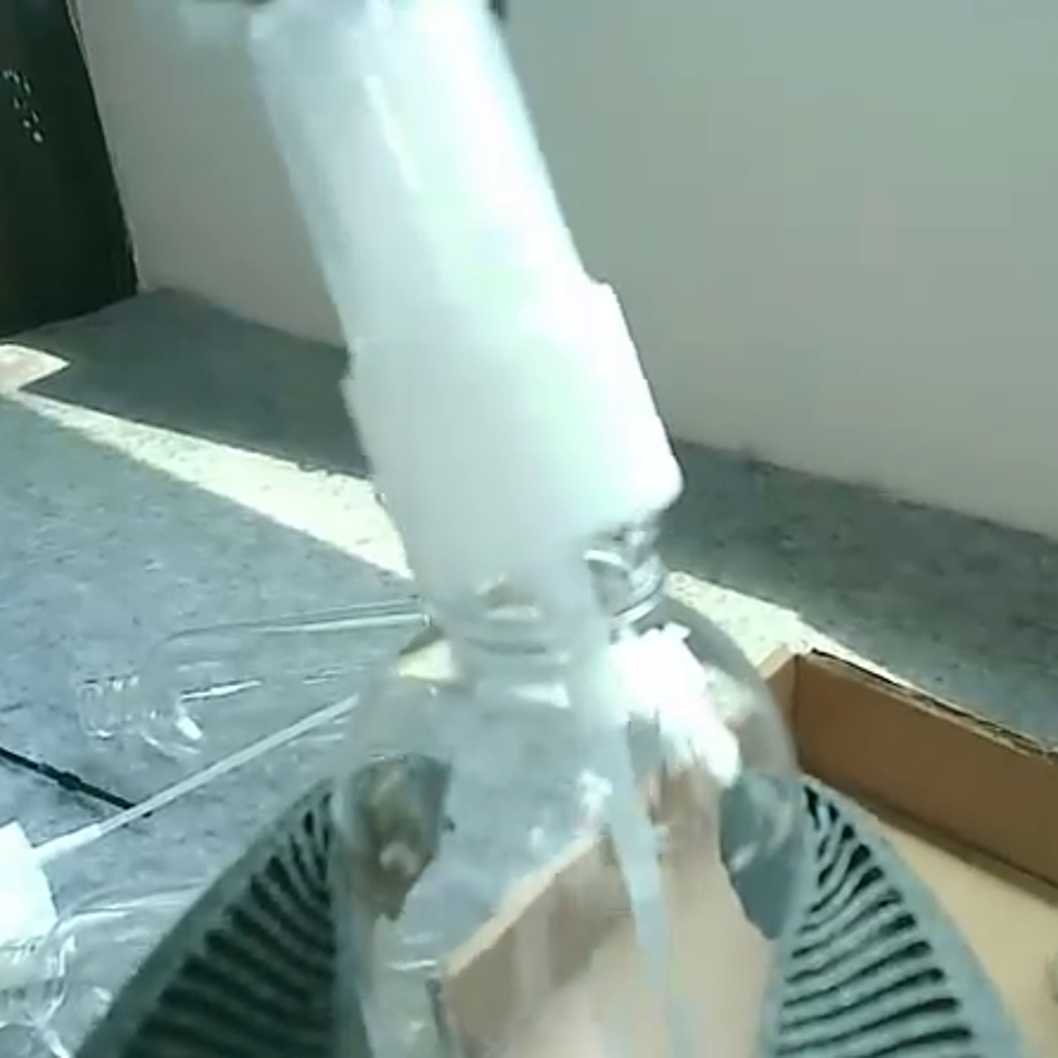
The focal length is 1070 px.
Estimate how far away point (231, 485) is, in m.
0.490
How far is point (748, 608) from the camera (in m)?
0.408
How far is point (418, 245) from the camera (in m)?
0.086
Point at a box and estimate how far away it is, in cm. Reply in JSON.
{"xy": [990, 817], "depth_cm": 29.2}
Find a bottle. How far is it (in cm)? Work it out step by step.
Position in the image: (217, 686)
Endpoints: (108, 740), (381, 603)
Apparent size = √((381 - 108)² + (740 - 603)²) = 305 px
Actual size ≈ 10.5 cm
Distance = focal length · actual size / apparent size = 1070 · 10.5 / 305 = 36.8 cm
